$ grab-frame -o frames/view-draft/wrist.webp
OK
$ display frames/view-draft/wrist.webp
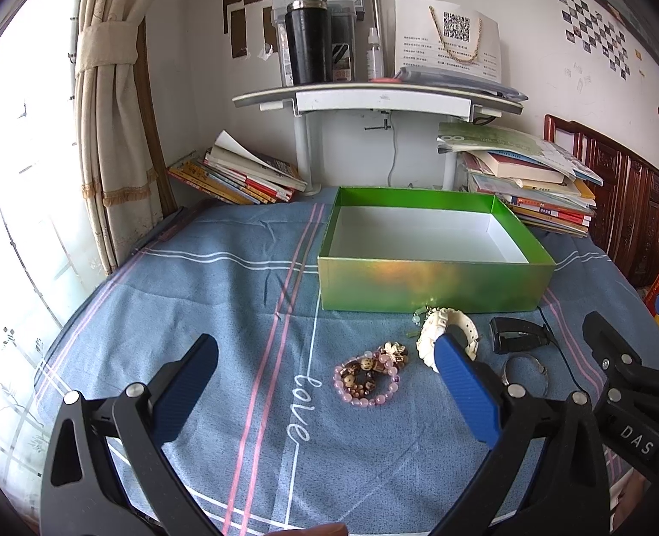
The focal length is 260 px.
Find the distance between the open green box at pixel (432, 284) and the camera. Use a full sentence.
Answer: Along the camera's viewing axis, the open green box at pixel (432, 284) is 25.4 centimeters out.
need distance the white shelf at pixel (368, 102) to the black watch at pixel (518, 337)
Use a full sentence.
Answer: The distance separating the white shelf at pixel (368, 102) and the black watch at pixel (518, 337) is roughly 34.1 centimeters.
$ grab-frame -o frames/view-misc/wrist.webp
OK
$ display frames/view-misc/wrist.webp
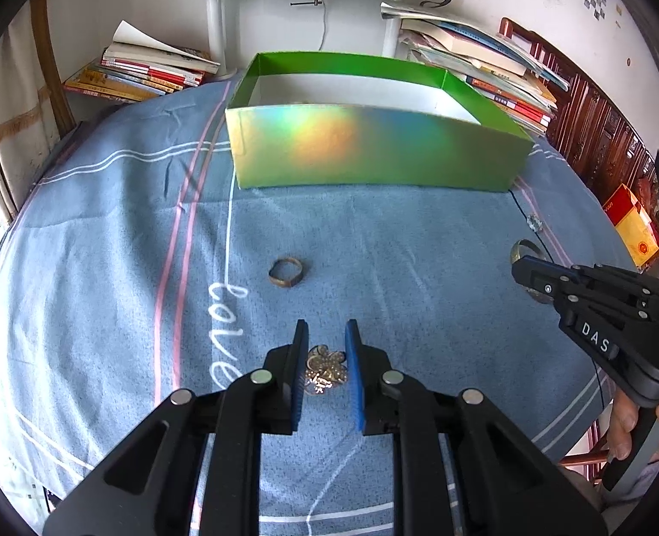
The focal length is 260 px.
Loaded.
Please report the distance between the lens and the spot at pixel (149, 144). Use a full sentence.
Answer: The distance between the lens and the spot at pixel (149, 144) is 24.1 centimeters.
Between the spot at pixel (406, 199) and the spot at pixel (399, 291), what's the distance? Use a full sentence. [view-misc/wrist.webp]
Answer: The spot at pixel (406, 199) and the spot at pixel (399, 291) sit about 8.9 centimeters from each other.
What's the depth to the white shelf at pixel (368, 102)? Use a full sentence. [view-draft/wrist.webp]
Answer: Relative to the camera, the white shelf at pixel (368, 102) sits at a depth of 29.9 centimeters.
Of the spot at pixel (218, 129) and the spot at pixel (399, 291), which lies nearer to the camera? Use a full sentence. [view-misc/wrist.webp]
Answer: Between the spot at pixel (218, 129) and the spot at pixel (399, 291), the one more in the foreground is the spot at pixel (399, 291).
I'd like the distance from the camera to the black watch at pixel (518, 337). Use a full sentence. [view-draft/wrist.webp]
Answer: From the look of it, the black watch at pixel (518, 337) is 22.4 centimeters from the camera.
